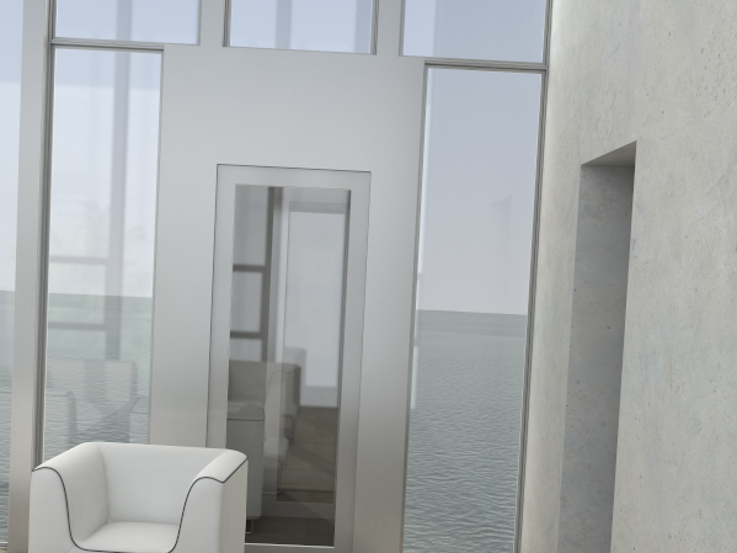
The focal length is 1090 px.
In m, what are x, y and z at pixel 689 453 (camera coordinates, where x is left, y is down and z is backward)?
(-0.96, 0.53, -3.26)

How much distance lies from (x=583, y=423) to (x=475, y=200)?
57.8 inches

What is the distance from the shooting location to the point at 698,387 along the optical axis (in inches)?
127

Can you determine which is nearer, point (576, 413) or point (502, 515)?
point (576, 413)

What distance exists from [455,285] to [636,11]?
6.76 ft

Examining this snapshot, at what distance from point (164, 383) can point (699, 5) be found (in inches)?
133

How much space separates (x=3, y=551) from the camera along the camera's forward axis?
572 centimetres

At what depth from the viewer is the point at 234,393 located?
5.75 metres

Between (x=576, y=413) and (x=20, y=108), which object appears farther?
(x=20, y=108)

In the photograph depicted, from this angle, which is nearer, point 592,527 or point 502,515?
point 592,527

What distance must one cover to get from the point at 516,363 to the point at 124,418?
2.13 meters

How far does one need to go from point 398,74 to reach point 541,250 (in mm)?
1183

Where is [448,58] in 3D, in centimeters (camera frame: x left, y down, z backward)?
(-42, -115, -587)

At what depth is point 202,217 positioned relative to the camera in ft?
18.7

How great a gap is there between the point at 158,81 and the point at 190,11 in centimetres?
40

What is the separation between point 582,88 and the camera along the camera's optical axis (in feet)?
16.4

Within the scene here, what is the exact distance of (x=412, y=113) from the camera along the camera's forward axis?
575cm

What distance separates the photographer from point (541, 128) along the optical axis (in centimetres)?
588

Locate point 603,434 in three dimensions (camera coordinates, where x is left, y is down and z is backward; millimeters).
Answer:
(-1073, 720, -4964)

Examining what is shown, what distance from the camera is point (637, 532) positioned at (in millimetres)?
3725

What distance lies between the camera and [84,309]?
5.80 meters
